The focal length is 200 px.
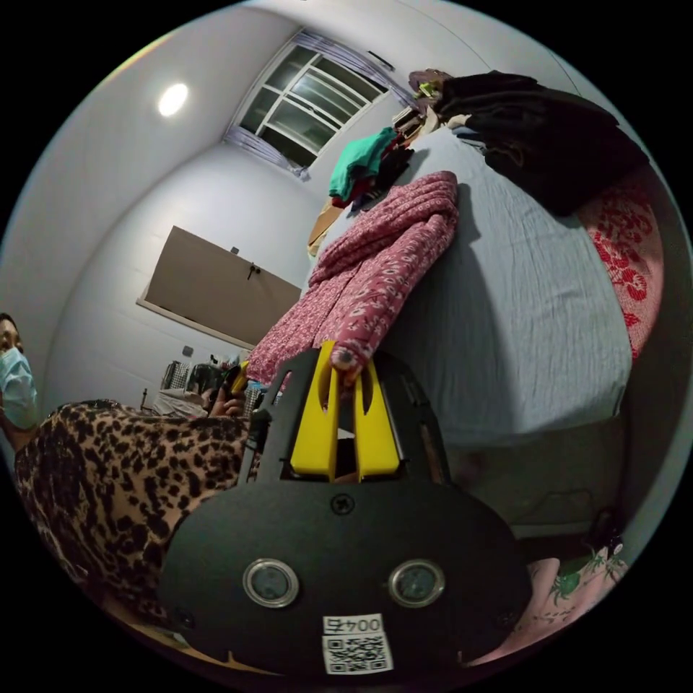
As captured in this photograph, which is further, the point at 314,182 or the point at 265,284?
the point at 314,182

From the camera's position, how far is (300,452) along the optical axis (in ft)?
0.209

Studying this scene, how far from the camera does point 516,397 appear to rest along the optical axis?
0.182 meters

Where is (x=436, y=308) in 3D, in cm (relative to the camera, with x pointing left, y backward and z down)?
(-14.5, -31.0, -7.5)

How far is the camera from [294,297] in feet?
6.789

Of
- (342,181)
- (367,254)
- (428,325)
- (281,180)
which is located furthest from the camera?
(281,180)

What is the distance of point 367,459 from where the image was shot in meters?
0.063

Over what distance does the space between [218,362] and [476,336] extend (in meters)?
1.943

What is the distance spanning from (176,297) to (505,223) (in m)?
2.436

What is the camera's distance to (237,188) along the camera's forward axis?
7.234 feet

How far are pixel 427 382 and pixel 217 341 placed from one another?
2.199m

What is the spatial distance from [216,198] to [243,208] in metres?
0.448

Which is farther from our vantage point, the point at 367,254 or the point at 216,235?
the point at 216,235

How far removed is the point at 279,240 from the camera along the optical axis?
2518 millimetres

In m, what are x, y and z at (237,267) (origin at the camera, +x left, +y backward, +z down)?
(1.112, -1.733, -0.861)

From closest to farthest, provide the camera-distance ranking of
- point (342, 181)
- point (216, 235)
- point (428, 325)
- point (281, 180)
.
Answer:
point (428, 325) → point (342, 181) → point (216, 235) → point (281, 180)

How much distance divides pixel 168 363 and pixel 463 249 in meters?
2.345

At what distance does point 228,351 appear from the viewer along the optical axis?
1914 millimetres

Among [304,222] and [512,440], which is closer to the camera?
[512,440]

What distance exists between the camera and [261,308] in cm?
198.5

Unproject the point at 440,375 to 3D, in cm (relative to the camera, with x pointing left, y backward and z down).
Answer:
(-13.1, -26.9, 3.0)

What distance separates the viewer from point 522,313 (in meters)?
0.200

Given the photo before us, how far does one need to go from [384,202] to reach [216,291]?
1968 mm
